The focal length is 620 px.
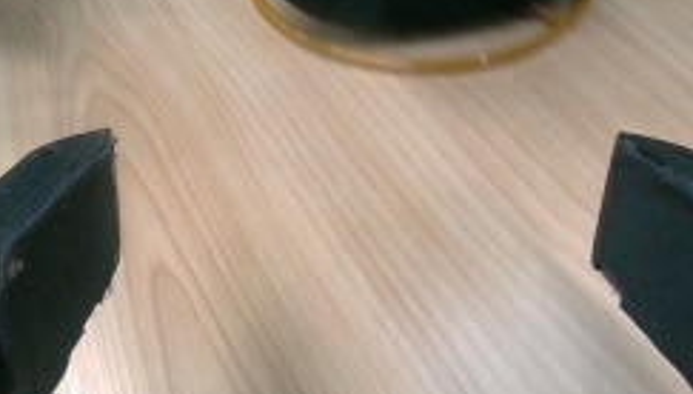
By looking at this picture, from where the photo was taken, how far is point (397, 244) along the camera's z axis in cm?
19.4

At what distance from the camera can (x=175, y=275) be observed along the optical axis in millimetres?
185

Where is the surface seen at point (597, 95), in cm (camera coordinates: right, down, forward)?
(9.4, -3.8, 23.8)

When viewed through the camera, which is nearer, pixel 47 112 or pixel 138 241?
pixel 138 241

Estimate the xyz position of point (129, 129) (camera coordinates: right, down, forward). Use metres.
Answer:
(-0.081, -0.025, 0.224)

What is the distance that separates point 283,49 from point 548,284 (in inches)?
5.42

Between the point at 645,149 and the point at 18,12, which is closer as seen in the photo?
the point at 645,149

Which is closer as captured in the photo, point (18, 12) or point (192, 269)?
point (192, 269)

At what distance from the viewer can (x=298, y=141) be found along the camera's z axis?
220 millimetres

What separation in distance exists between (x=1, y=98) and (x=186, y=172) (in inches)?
3.57

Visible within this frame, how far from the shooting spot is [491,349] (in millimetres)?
173

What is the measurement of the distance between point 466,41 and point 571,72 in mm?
43

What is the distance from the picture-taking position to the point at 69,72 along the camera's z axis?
9.60 inches

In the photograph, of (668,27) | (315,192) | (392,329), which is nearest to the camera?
(392,329)

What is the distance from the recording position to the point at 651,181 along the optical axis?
8.6cm

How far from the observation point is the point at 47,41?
0.26m

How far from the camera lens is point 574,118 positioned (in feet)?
0.75

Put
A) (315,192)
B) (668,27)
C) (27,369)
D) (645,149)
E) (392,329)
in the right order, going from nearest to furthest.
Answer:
(27,369) → (645,149) → (392,329) → (315,192) → (668,27)

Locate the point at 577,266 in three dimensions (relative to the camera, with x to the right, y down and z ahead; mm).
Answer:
(67, 20, 190)

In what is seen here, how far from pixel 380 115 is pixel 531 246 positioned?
0.234ft

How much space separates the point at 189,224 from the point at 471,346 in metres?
0.09

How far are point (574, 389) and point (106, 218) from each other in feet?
0.42

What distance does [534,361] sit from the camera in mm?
172
